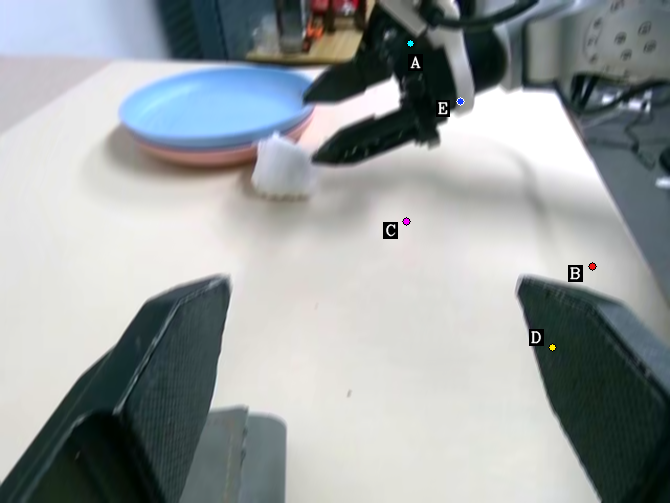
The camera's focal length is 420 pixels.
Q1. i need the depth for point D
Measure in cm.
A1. Roughly 8.7 centimeters

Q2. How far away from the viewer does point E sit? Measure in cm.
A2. Roughly 27.1 centimeters

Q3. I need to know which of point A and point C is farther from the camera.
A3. Point C

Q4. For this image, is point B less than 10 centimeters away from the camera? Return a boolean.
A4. False

